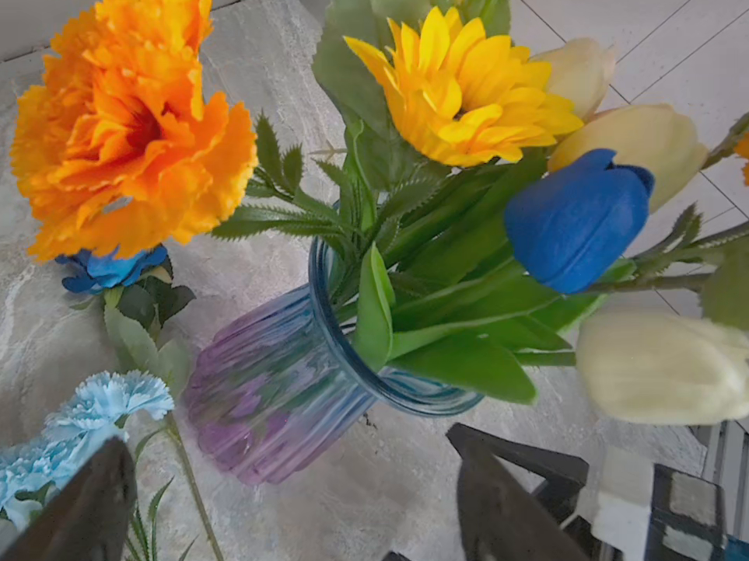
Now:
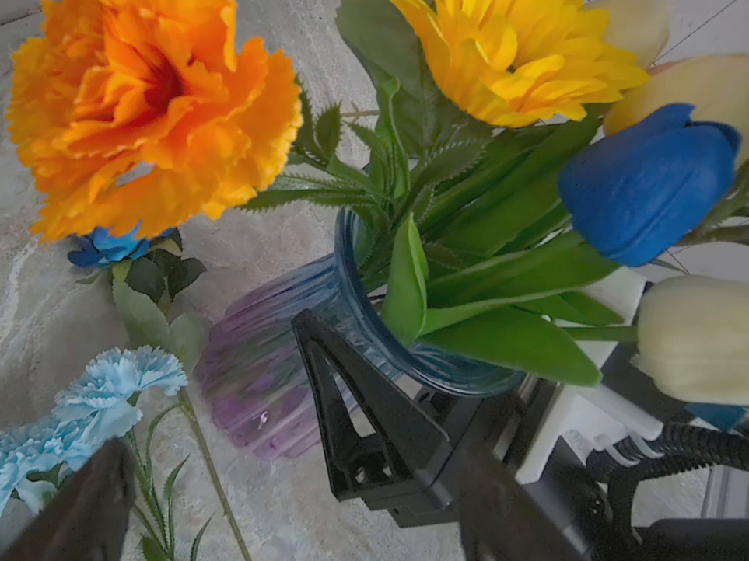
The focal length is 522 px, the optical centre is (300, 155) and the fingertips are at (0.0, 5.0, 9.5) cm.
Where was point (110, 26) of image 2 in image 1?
[99, 81]
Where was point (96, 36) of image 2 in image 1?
[86, 90]
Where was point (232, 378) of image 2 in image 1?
[216, 403]
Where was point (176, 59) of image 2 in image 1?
[153, 109]
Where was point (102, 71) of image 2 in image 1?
[90, 118]
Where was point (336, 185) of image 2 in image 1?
[305, 216]
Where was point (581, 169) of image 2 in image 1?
[519, 205]
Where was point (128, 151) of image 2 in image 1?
[110, 185]
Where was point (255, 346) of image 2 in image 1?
[239, 371]
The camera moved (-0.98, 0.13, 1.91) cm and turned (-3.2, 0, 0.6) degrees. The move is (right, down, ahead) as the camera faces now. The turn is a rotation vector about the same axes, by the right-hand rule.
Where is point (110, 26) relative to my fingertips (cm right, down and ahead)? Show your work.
Match in image 1: (99, 81)
Lens distortion: small
Corrected for the turn = (99, 81) rotated by (3.2, 0, -0.6) degrees = (96, 53)
Shift in y = 53 − 26 = 27 px
Pixels from centre = 53 − 155 = -102 px
Depth = (focal length × move down − pixels from centre × move ahead) ÷ shift = (522 × 0.13 − (-102) × 1.91) ÷ 27 = (67.86 − (-194.82)) ÷ 27 = 262.68 ÷ 27 = 9.7 cm
Right of the camera = (x − centre x) × depth ÷ focal length = (110 − 300) × 9.7 ÷ 522 = -3.5 cm
Down from the camera = (y − centre y) × depth ÷ focal length = (26 − 155) × 9.7 ÷ 522 = -2.4 cm
Offset = (right, down, depth) − fingertips = (-3.5, -2.4, 9.7) − (0.0, 5.0, 9.5) = (-3.5, -7.4, 0.2) cm
Is that point where the fingertips would close? no
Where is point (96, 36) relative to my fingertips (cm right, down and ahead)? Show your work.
Match in image 1: (86, 90)
Lens distortion: small, but non-square pixels can throw off triangulation
Depth ≈ 9.6 cm
Right of the camera ≈ -3.8 cm
Down from the camera ≈ -2.0 cm
Offset = (right, down, depth) − fingertips = (-3.8, -2.0, 9.6) − (0.0, 5.0, 9.5) = (-3.8, -7.0, 0.1) cm
Is that point where the fingertips would close? no
